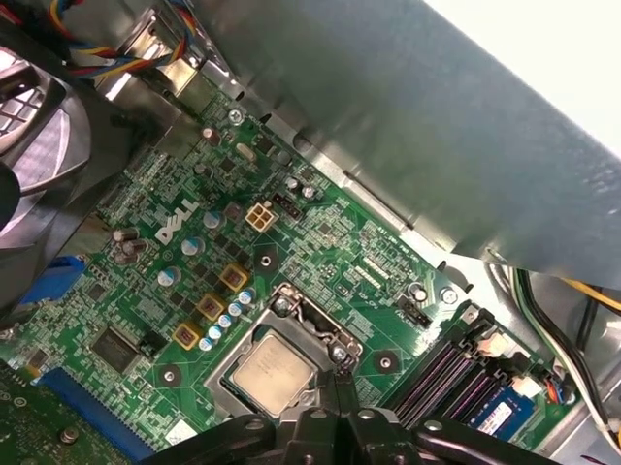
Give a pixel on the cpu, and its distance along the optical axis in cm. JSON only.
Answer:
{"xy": [274, 373], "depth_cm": 18.1}

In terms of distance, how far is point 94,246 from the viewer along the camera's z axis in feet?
0.597

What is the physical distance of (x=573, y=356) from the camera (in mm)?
174

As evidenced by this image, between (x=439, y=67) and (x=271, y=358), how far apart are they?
157mm

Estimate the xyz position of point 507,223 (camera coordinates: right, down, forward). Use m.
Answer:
(0.043, -0.003, 0.084)

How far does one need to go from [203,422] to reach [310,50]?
0.589ft

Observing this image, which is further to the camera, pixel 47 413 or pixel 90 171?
pixel 47 413

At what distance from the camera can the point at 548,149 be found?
0.049 metres

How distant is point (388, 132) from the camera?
0.298ft

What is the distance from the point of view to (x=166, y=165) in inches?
7.43

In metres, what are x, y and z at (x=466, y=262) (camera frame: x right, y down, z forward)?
(0.077, 0.012, 0.190)

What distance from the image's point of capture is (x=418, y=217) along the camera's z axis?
0.158m

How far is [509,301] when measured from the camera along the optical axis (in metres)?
0.188

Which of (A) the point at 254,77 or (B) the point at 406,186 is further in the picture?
(A) the point at 254,77

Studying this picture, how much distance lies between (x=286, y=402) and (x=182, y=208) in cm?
10.6

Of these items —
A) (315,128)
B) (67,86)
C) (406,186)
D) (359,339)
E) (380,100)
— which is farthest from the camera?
(359,339)

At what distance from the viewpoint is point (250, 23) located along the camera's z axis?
0.095 meters

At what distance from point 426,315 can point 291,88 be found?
0.394ft
